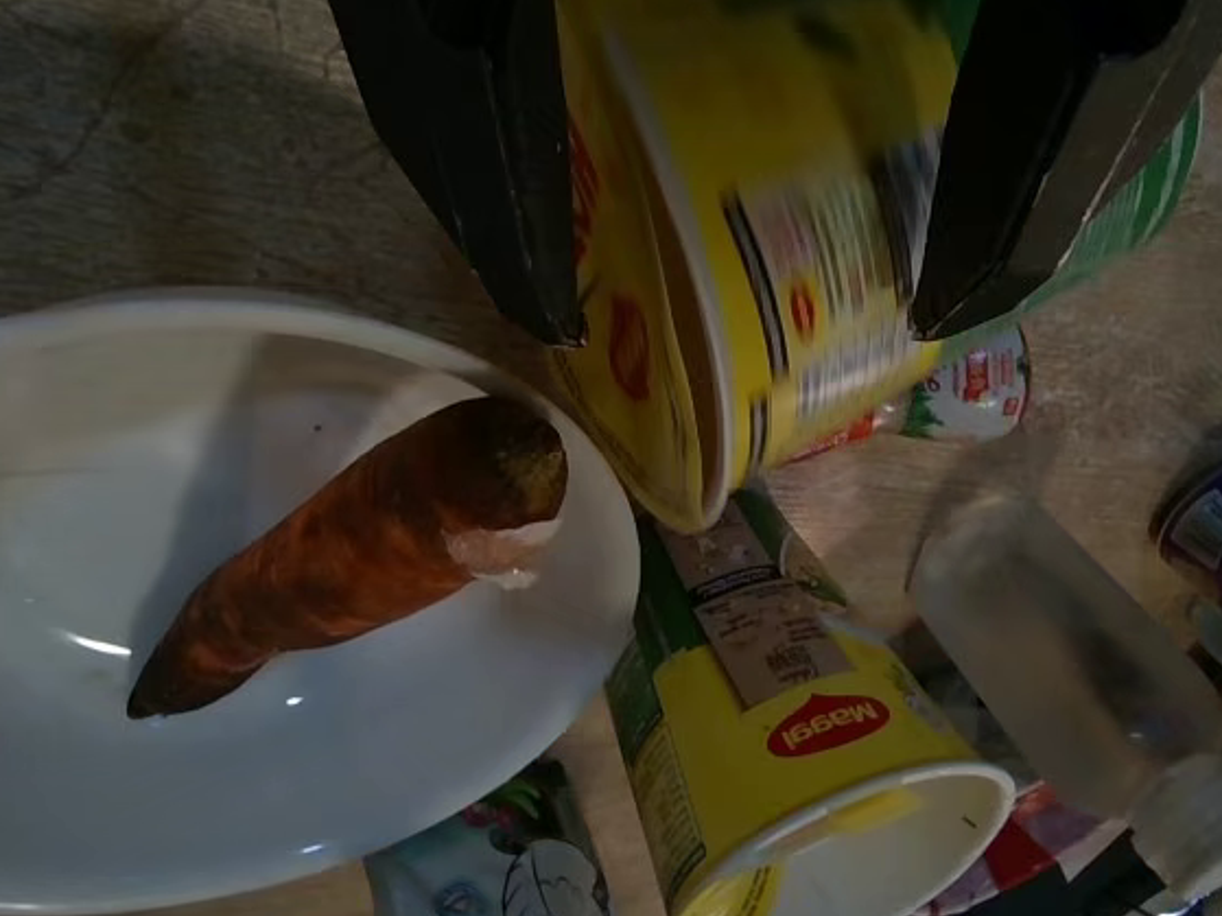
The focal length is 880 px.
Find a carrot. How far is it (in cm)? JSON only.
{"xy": [425, 514], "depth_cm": 13.8}
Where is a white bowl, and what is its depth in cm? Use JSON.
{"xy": [154, 427], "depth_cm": 17.4}
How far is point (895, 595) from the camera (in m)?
0.331
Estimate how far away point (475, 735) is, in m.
0.218
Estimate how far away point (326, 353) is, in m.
0.176
